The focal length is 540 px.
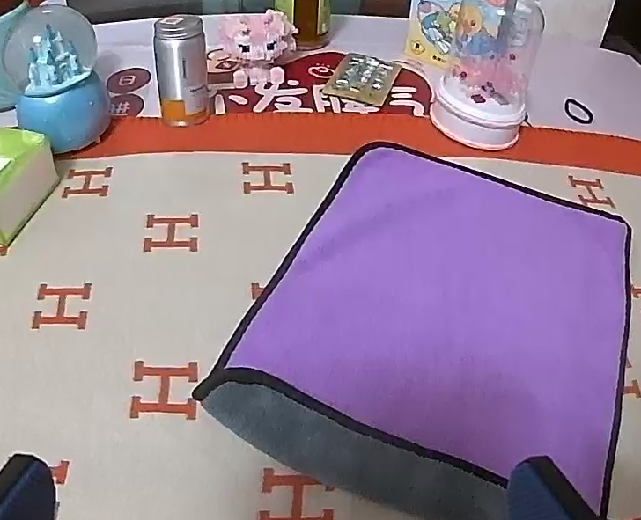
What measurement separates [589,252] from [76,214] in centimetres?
47.6

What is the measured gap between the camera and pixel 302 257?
0.433m

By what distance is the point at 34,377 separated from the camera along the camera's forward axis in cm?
34.7

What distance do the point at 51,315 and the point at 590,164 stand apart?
58.4cm

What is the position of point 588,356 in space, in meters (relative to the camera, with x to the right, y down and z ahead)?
(0.217, 0.073, 0.394)

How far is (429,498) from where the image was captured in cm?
30.8

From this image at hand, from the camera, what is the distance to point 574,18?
81.9cm

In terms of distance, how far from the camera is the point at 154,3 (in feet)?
2.619

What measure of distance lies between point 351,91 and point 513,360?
37.2 cm

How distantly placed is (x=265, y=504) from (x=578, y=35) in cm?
92.5

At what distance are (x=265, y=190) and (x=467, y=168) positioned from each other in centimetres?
20.4

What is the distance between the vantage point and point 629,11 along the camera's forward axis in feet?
9.124

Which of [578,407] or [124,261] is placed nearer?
[578,407]

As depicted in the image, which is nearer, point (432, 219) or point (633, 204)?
point (432, 219)

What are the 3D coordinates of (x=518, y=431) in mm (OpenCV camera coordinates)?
(141, 117, 349)

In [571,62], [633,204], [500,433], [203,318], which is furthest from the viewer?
[571,62]

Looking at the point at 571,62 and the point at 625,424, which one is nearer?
the point at 625,424

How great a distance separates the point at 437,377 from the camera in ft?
1.224

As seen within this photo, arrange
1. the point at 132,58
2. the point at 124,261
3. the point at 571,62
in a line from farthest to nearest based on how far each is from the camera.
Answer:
the point at 571,62, the point at 132,58, the point at 124,261

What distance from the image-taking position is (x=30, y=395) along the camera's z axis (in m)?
0.337

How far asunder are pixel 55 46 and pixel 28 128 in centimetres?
8.8

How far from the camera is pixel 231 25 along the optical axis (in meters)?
0.576

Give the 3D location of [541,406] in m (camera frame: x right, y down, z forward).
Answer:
(0.163, 0.103, 0.363)
